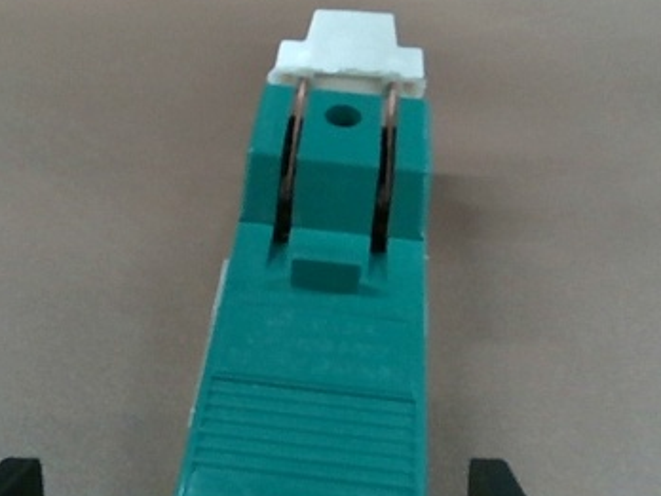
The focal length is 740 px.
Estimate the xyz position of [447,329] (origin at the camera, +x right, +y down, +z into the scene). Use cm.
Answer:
(3.0, 2.1, 19.2)

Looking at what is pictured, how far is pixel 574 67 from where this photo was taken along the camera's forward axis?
0.935 ft

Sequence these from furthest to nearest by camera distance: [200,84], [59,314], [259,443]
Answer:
[200,84] > [59,314] > [259,443]

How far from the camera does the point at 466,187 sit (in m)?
0.23

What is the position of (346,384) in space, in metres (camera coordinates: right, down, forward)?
(0.003, 0.026, 0.143)

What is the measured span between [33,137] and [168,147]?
44mm

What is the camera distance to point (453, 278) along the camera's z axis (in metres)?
0.20

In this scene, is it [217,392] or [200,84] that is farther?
[200,84]

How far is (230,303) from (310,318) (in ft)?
0.06

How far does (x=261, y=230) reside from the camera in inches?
6.62

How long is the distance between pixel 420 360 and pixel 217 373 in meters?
0.04

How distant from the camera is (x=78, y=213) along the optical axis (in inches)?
8.36

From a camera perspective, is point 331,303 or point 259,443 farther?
point 331,303

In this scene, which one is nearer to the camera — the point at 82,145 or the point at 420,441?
the point at 420,441

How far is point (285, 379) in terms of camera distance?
0.14 metres

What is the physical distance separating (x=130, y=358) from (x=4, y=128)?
0.346 ft

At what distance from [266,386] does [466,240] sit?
0.10 m

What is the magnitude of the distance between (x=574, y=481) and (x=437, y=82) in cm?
15.5

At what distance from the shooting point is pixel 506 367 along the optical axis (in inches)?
7.31

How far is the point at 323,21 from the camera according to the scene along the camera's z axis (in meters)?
0.20

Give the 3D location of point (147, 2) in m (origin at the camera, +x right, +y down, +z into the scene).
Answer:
(-0.076, -0.101, 0.297)

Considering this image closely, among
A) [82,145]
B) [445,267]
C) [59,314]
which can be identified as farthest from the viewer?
[82,145]

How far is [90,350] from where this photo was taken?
18.0cm
